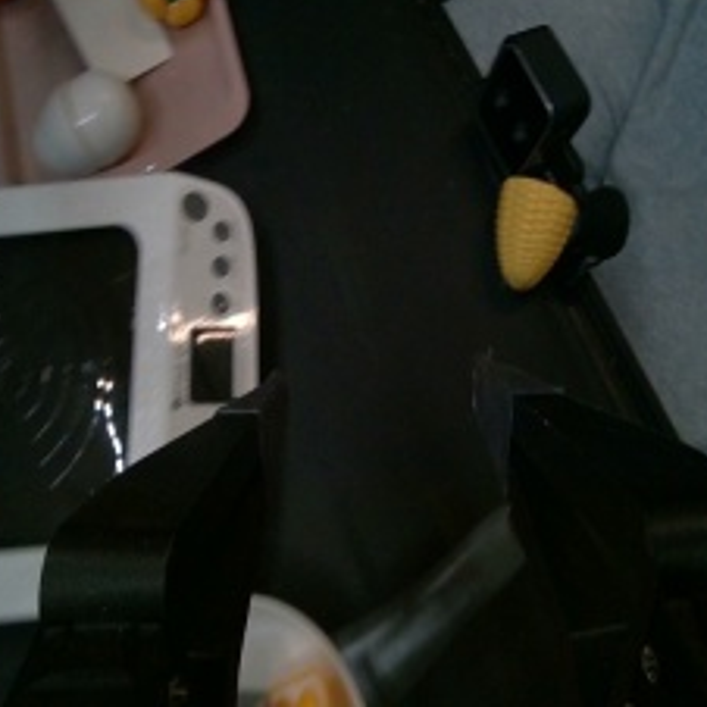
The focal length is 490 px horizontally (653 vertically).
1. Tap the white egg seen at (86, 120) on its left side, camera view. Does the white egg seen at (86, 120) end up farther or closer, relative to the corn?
Closer
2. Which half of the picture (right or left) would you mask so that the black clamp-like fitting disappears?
Right
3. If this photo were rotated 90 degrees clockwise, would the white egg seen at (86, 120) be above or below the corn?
Above
